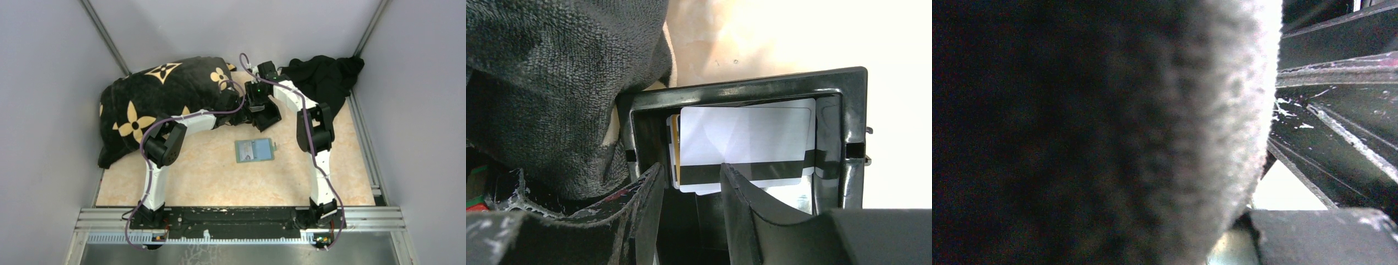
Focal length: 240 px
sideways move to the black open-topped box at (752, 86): right: 2.9 cm
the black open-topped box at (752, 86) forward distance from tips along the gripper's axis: 0.8 cm
